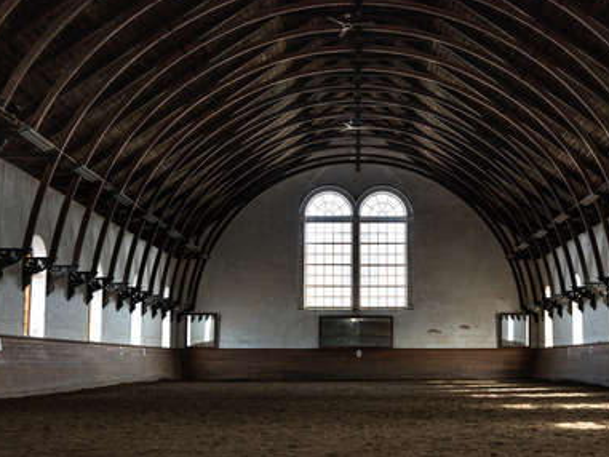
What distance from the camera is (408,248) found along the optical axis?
115 feet

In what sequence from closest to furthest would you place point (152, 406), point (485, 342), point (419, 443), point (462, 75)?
point (419, 443)
point (152, 406)
point (462, 75)
point (485, 342)

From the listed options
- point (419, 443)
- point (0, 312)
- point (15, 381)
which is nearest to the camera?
point (419, 443)

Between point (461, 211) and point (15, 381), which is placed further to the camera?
point (461, 211)

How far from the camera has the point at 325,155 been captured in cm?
3517

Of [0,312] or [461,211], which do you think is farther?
[461,211]

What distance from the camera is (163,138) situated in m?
22.9

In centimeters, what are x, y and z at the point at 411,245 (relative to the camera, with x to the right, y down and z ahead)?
(496, 77, 3520)

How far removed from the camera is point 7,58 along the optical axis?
15787 millimetres

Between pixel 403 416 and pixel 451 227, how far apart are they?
83.5ft

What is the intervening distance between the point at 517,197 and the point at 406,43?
31.4 ft

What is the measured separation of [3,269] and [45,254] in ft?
10.4

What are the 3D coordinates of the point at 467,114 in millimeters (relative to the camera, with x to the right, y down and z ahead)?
(5075, -3553, 23671)

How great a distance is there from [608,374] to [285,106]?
44.4 feet

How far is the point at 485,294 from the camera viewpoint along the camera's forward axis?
3460 cm

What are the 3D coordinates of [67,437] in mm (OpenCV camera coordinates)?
(-2414, 2151, 8128)

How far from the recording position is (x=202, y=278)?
36.0 m

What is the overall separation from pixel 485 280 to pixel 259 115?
14684 mm

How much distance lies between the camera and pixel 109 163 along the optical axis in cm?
2016

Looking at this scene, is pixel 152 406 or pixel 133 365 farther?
pixel 133 365

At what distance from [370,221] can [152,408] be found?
936 inches

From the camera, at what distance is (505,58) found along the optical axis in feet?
64.8

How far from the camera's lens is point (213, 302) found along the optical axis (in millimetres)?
35804
